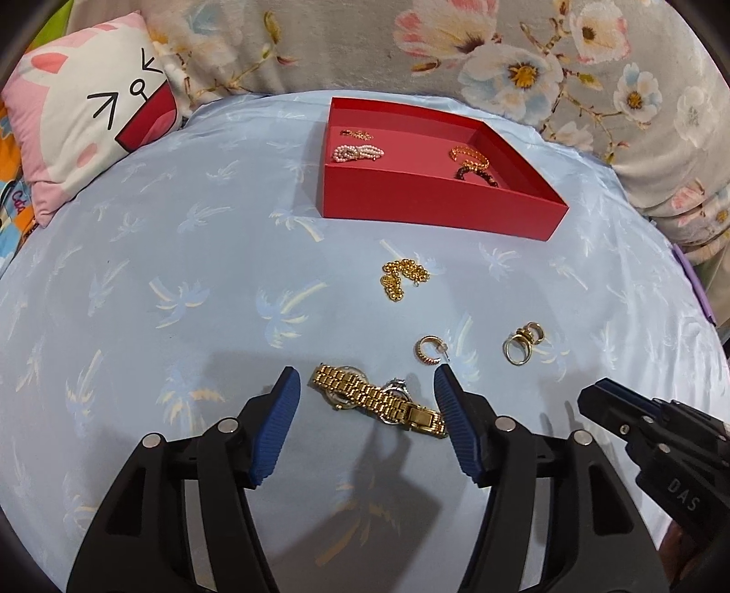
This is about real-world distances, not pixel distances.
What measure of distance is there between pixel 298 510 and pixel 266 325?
0.10 metres

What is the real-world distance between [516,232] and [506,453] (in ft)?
0.79

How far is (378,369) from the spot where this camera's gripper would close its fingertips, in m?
0.02

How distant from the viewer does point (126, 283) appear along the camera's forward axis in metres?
0.15

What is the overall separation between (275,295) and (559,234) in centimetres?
31.4

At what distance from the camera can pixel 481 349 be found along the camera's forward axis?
0.17m

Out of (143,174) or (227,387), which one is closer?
(227,387)

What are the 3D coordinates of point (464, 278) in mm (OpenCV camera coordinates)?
(75, -14, 202)

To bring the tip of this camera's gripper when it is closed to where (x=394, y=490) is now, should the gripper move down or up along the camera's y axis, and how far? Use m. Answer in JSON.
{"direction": "down", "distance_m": 0.057}

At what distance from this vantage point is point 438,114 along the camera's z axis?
1.162ft

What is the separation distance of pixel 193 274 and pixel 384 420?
15.7 centimetres

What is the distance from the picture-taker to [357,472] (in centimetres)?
11.4

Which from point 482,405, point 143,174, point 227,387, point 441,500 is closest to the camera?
point 482,405

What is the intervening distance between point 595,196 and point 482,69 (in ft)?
1.04

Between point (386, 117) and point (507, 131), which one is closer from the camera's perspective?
point (386, 117)

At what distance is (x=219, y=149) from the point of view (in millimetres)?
296

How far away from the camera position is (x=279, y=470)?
0.11 metres

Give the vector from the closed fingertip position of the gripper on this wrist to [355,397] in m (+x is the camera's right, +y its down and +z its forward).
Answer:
(-0.004, 0.015, 0.001)

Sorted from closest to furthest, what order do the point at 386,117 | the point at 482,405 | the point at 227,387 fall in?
1. the point at 482,405
2. the point at 227,387
3. the point at 386,117

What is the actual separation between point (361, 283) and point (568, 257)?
23.7 centimetres

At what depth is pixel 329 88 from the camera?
43.2cm

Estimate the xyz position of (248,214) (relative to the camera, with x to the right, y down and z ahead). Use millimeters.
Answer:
(-99, -69, 217)

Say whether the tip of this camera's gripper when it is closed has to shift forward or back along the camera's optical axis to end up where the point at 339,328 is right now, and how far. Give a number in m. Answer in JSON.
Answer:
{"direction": "forward", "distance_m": 0.031}

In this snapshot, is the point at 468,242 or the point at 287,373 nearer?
the point at 287,373

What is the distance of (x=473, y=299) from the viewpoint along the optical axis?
19.0cm

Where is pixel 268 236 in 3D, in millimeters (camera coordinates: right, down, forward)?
(-74, -46, 203)

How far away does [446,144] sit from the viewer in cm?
37.3
